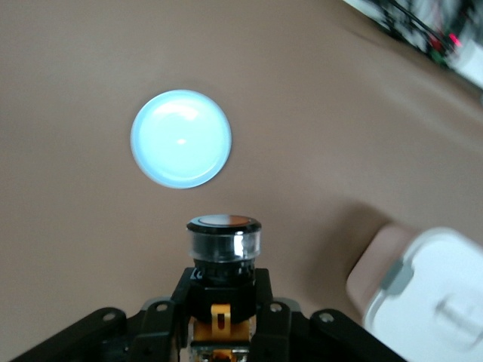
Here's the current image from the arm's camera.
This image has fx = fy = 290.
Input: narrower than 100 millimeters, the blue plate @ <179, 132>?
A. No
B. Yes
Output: A.
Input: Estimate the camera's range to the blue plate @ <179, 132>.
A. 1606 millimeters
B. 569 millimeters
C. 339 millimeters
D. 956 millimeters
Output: B.
